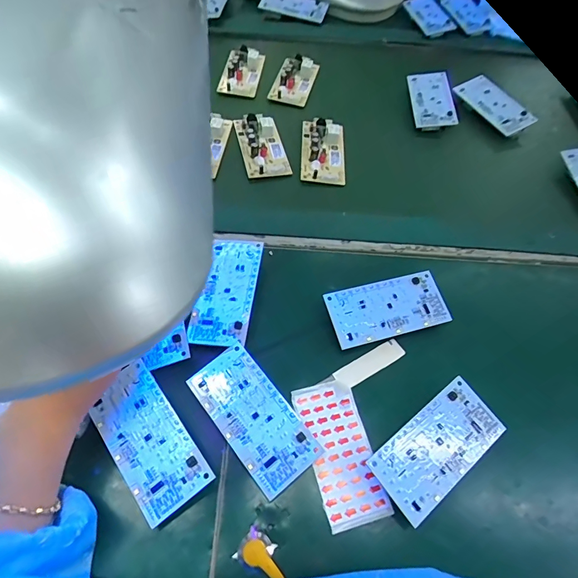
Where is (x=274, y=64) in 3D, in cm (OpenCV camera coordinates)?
(-2.2, -35.0, 61.8)

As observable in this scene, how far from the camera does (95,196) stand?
117mm

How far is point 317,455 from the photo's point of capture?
307mm

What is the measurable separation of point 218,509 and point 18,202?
275mm

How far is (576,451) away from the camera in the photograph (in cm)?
65.8

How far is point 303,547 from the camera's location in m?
0.290

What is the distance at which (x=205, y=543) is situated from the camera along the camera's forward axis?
29.3cm

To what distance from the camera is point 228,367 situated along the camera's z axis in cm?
33.6

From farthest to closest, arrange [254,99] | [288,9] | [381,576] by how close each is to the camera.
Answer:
[288,9], [254,99], [381,576]

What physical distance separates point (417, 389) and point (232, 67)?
0.508 meters

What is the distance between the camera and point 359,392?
352 millimetres

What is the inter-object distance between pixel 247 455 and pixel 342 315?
0.146m

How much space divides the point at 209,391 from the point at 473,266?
309mm

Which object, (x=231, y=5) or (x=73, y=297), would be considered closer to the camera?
(x=73, y=297)

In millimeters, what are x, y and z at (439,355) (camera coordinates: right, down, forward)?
(143, 63, 376)

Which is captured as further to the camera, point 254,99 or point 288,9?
point 288,9

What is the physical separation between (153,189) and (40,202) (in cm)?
3.2

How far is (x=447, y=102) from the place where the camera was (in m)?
0.534

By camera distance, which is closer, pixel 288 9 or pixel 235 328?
pixel 235 328

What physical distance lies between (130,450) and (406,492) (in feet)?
0.696

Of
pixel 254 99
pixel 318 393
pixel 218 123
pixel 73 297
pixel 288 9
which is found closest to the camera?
pixel 73 297

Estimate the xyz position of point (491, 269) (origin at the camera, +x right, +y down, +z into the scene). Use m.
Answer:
(0.225, -0.022, 0.440)

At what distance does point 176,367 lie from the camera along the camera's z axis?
340 mm
